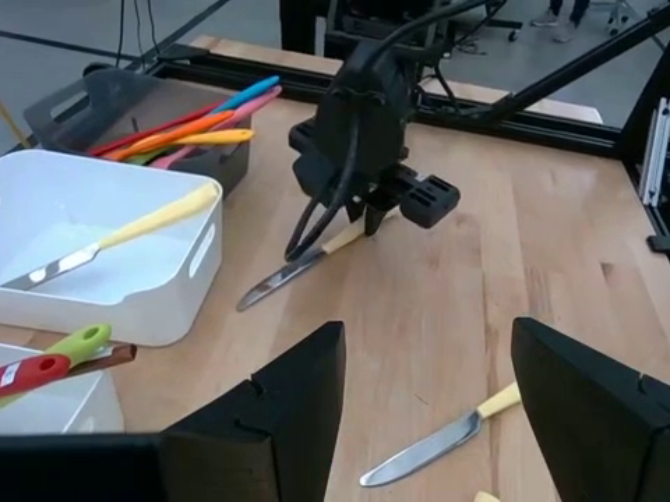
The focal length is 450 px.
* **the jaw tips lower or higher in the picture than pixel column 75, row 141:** Lower
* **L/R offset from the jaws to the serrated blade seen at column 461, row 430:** 1.9 inches right
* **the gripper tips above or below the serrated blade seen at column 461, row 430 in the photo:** Above
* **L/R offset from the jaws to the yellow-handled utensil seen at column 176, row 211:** 7.4 inches left
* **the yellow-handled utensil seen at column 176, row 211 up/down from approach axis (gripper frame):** 1.6 inches down
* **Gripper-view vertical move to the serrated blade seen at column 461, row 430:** Down
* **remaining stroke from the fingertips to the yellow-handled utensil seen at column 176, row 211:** 10.9 inches
